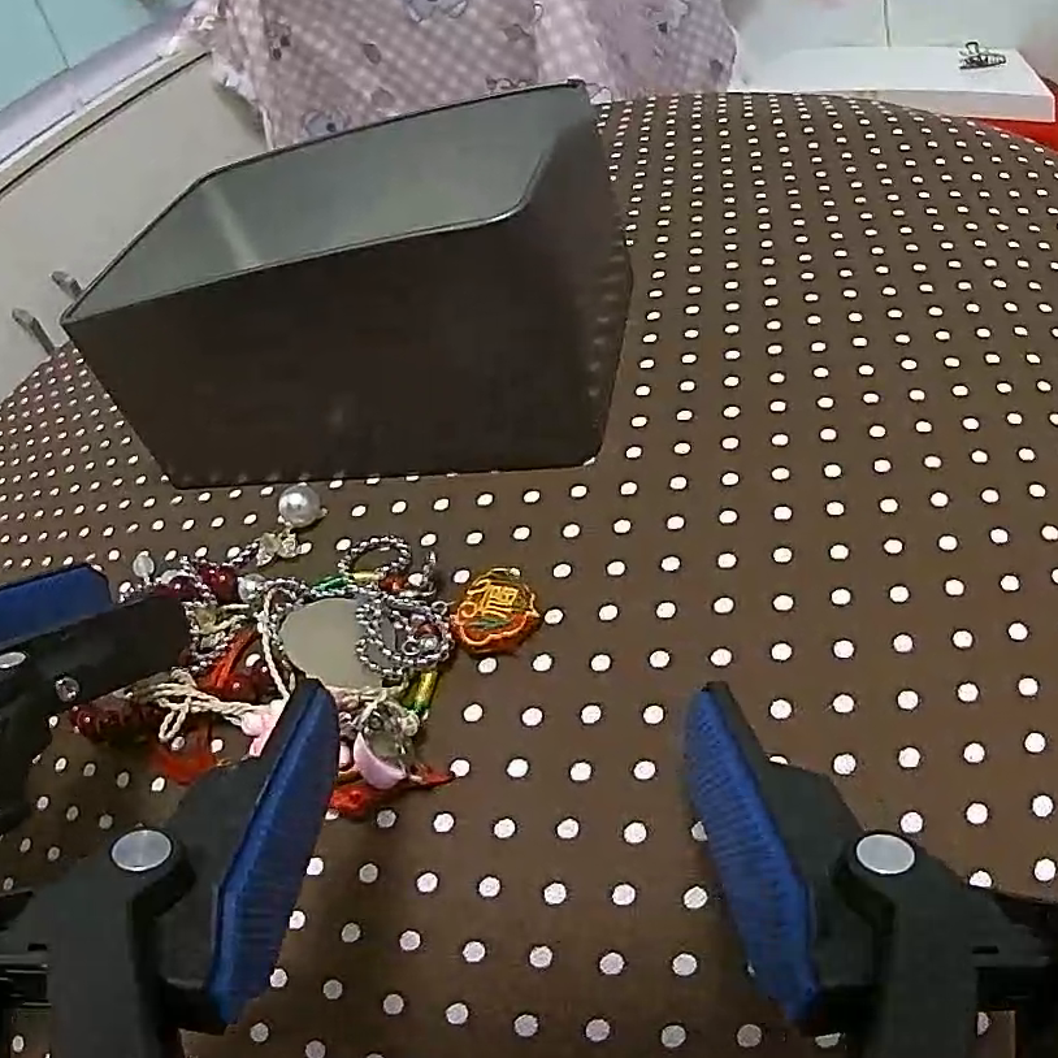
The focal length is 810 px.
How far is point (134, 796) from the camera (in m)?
0.161
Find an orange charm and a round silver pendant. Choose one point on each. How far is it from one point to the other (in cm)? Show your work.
Orange charm: pixel (498, 612), depth ≈ 16.3 cm
Round silver pendant: pixel (330, 641), depth ≈ 16.9 cm
Difference across the image ≈ 3.7 cm
Depth difference = 16.9 − 16.3 = 0.6 cm
Distance = √(difference across the image² + depth difference²) = √(3.7² + 0.6²) = 3.7 cm
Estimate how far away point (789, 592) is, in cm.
15.4
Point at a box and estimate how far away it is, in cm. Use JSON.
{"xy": [355, 313], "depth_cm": 17.7}
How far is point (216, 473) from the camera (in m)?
0.234
